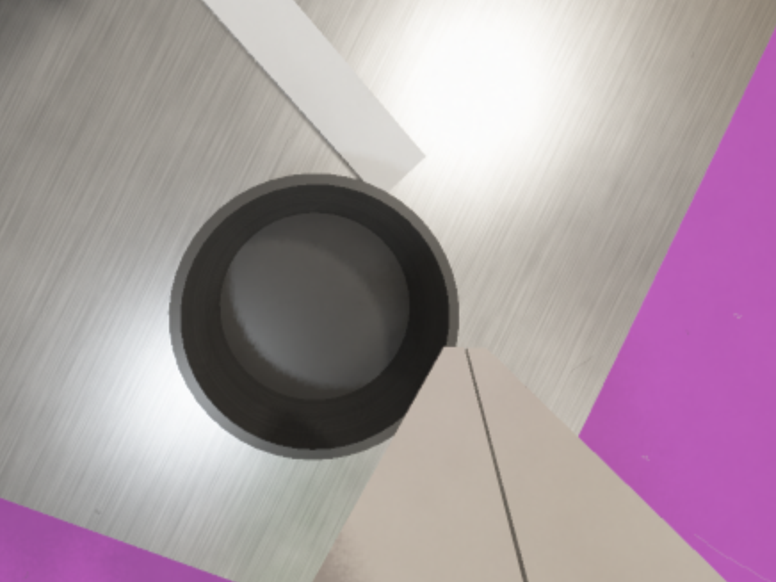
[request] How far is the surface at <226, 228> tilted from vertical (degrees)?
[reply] 7
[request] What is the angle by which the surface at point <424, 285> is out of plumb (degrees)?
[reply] 7
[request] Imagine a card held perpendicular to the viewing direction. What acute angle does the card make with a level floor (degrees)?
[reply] 10
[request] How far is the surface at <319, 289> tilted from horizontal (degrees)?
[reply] 0
